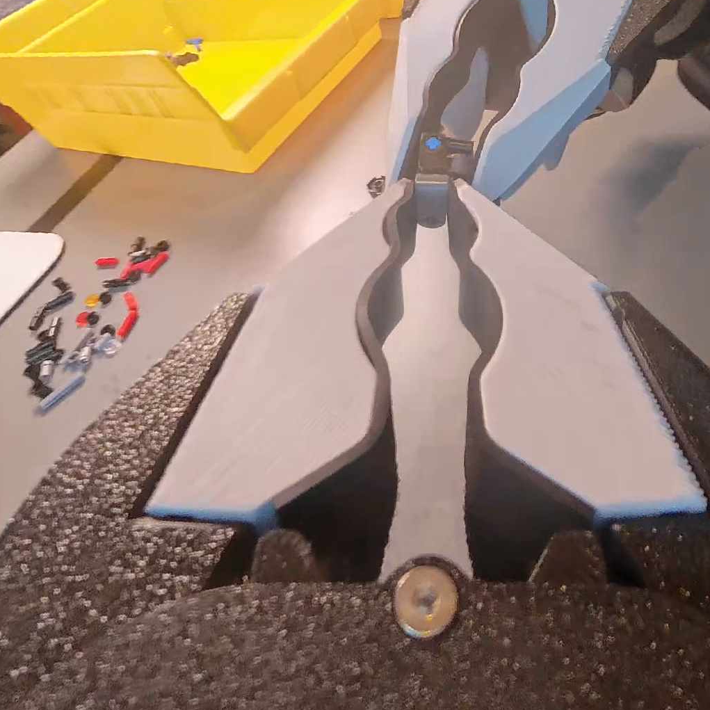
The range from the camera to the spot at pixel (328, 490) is 72 millimetres.
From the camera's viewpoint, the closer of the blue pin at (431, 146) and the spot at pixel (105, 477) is the spot at pixel (105, 477).
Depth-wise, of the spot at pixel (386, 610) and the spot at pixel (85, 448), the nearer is the spot at pixel (386, 610).
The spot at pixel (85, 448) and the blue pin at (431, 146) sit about 112 millimetres from each other.
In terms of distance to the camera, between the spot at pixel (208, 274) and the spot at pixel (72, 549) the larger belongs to the spot at pixel (208, 274).
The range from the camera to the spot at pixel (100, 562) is 69 millimetres.
